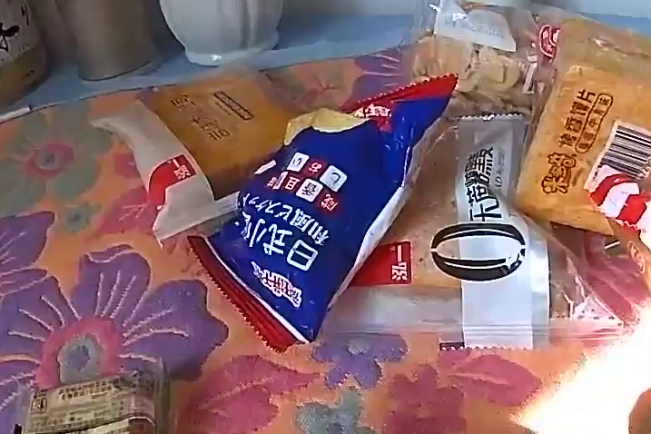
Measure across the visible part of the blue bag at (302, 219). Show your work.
Real size ≈ 10.0 cm
Edges: (241, 311), (387, 92)
Apparent size = √((387 − 241)² + (311 − 92)²) = 263 px
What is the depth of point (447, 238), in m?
0.196
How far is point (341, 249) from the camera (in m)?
0.190
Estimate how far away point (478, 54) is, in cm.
23.3
